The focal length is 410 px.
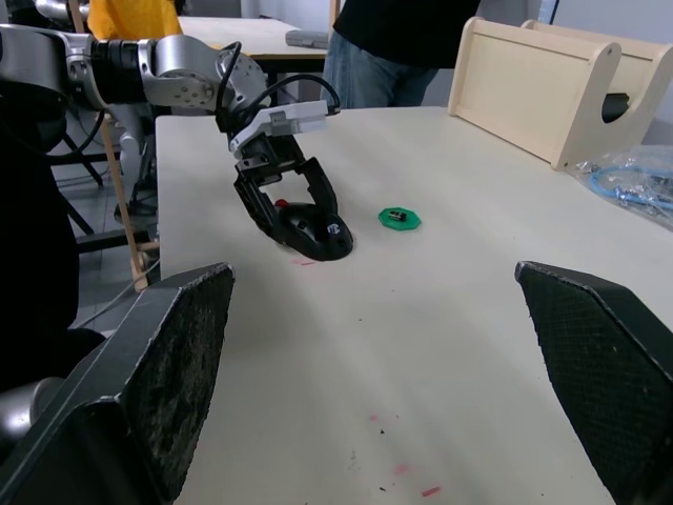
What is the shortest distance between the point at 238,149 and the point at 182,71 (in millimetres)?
86

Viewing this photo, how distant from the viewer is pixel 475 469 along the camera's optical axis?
0.757ft

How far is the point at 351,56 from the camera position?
1061 mm

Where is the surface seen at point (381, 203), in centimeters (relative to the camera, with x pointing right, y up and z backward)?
(6.0, 5.1, -50.1)

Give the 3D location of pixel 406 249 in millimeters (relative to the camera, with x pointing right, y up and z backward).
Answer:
(76, -5, -420)

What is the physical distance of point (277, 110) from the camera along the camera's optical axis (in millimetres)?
375

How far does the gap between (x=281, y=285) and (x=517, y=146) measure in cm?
55.4

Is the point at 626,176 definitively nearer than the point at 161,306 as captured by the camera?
No

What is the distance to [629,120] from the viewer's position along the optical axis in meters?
0.624

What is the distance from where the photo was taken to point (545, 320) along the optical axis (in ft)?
0.296

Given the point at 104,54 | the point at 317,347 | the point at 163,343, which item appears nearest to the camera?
the point at 163,343

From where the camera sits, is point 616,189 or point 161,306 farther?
point 616,189

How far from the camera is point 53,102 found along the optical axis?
0.366 m

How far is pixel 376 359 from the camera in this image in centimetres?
29.3

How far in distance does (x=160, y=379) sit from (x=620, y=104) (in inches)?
30.11

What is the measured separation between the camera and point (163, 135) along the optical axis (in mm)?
668

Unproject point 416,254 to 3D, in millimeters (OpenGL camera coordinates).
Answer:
(86, -9, -414)

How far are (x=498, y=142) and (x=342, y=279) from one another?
507 mm

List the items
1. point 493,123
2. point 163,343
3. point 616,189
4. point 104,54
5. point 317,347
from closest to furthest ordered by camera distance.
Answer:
point 163,343, point 317,347, point 104,54, point 616,189, point 493,123

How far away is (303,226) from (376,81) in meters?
0.808

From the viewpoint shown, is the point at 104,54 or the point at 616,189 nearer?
the point at 104,54

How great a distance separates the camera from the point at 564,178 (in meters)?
0.608

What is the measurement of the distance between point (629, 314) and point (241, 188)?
1.229 ft
